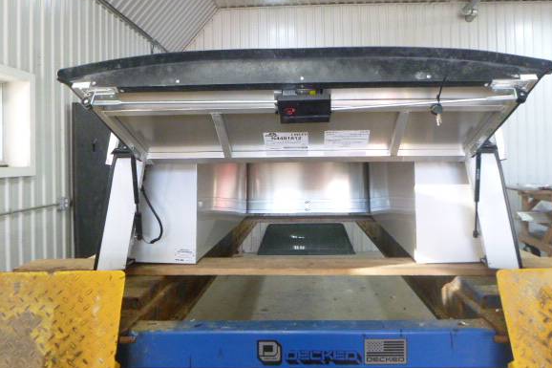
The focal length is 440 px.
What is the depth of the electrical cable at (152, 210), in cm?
179.0
